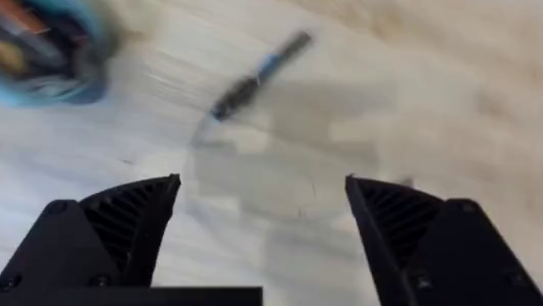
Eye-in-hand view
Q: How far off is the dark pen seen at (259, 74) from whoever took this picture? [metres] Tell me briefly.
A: 0.386 metres.
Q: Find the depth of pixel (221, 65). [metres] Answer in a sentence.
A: Its depth is about 0.386 metres.
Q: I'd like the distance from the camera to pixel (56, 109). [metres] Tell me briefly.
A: Maybe 0.376 metres.
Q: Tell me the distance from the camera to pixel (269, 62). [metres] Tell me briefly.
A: Roughly 0.384 metres.
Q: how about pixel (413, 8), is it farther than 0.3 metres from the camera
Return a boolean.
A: True
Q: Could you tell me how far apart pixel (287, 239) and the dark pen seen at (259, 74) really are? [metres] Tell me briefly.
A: About 0.183 metres apart.
